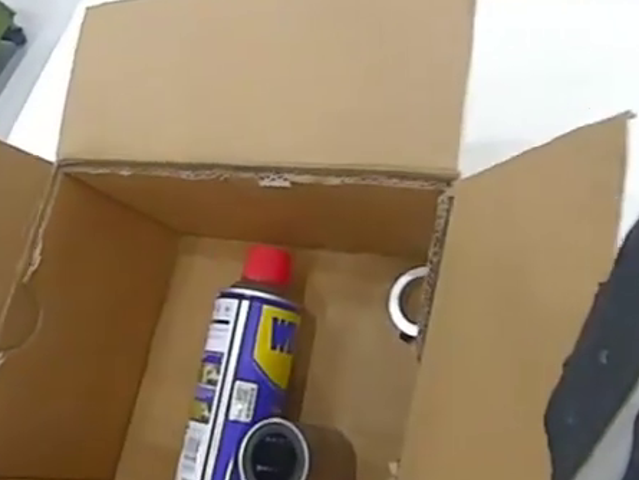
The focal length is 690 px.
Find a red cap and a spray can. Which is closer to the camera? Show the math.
Red cap: pixel (266, 263), depth: about 51.7 cm
Spray can: pixel (247, 364), depth: about 46.8 cm
Depths: 46.8 < 51.7
Closer to the camera: spray can
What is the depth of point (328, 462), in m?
0.445
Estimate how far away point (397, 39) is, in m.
0.369
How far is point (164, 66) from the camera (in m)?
0.473
